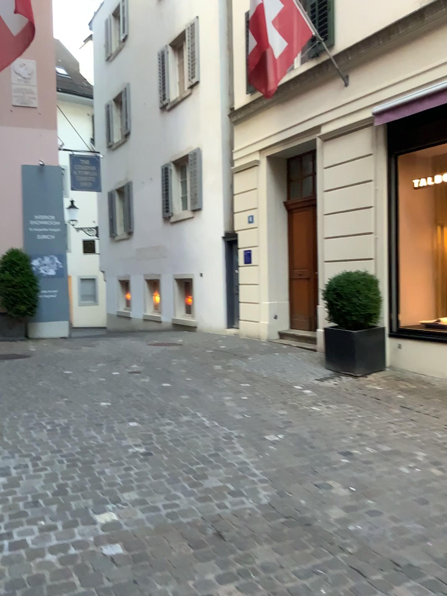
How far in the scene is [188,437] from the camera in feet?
13.1

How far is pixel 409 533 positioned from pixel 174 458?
1605 mm

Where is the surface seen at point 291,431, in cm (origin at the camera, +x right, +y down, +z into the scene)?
(59, 120, 429)

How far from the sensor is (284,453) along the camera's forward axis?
3.72 metres

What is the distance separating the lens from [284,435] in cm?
416

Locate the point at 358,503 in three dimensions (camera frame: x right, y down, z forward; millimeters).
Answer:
(810, 1258, 2955)

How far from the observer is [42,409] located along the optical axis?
15.1ft

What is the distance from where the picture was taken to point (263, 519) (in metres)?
2.70

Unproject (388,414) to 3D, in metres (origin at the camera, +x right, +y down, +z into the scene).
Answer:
(1.65, 1.22, 4.93)

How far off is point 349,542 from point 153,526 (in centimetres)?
100

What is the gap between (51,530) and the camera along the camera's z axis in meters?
2.47

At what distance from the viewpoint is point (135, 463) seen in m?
3.39

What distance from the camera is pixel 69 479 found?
10.1 ft

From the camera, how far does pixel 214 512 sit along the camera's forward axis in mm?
2760
